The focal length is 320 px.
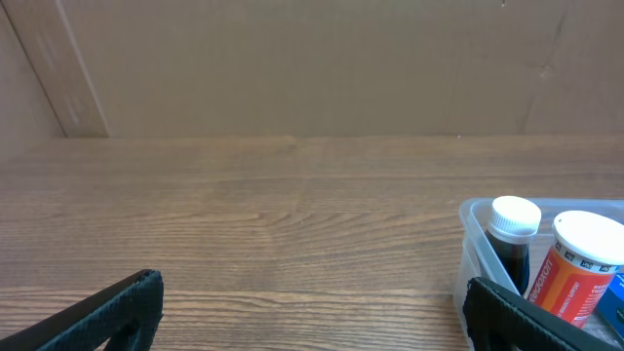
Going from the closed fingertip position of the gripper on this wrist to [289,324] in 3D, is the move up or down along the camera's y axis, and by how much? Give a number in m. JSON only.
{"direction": "down", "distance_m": 0.092}

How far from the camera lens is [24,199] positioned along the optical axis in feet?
1.459

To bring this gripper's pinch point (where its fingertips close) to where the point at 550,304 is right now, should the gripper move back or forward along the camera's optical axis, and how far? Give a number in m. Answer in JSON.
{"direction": "forward", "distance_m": 0.078}

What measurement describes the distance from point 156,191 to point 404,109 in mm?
438

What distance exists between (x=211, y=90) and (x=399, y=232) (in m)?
0.412

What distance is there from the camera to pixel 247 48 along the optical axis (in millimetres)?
531

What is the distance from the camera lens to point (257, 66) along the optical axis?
54.7cm

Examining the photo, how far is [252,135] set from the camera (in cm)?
61.5

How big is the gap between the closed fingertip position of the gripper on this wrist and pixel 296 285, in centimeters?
22.2

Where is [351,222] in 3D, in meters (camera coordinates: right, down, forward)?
(0.046, 0.056, 0.386)

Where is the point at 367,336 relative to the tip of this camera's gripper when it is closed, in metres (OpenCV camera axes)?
(0.045, 0.098, 0.163)

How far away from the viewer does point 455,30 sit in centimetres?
51.2

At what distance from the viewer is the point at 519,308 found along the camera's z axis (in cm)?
7.3

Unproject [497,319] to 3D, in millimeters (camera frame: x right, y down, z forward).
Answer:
(47, 36, 80)

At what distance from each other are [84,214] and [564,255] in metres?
0.494

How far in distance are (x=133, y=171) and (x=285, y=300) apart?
36.6 centimetres

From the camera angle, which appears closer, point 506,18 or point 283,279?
point 283,279

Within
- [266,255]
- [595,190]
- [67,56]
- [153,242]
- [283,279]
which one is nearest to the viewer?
[283,279]

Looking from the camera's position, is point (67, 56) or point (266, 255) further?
point (67, 56)

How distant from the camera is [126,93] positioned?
1.888 feet

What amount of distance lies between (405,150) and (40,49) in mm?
652

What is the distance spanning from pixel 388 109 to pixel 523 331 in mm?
546

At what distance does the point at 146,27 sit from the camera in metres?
0.516

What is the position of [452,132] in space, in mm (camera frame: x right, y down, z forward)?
(267, -85, 605)

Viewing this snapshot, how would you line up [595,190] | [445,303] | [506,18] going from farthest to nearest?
[506,18] > [595,190] > [445,303]

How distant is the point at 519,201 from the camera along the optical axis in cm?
21.8
